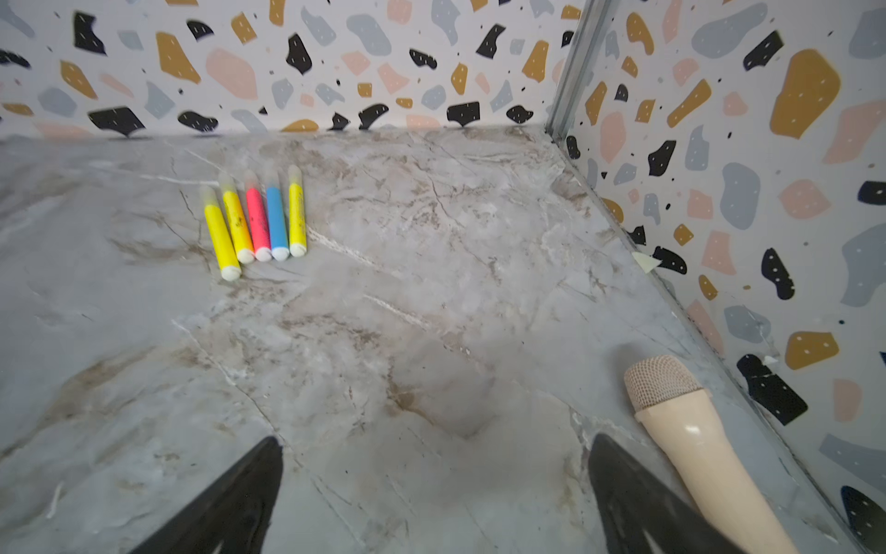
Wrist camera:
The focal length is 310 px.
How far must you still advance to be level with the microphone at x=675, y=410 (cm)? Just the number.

8.1

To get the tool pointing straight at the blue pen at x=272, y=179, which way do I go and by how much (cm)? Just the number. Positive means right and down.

[-19.2, -1.4]

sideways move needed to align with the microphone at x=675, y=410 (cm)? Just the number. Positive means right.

+15.9

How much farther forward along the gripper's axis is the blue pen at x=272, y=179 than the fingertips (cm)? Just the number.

32.1

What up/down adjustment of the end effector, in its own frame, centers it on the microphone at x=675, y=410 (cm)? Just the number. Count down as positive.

+8.0

